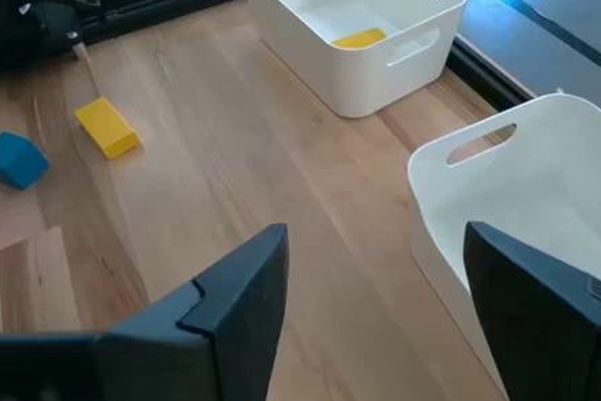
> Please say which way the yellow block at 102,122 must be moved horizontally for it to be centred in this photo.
right
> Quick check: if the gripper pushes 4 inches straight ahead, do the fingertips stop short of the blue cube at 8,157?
yep
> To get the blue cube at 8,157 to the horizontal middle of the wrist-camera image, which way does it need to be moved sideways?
right
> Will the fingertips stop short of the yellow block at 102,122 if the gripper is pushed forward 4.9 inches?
yep
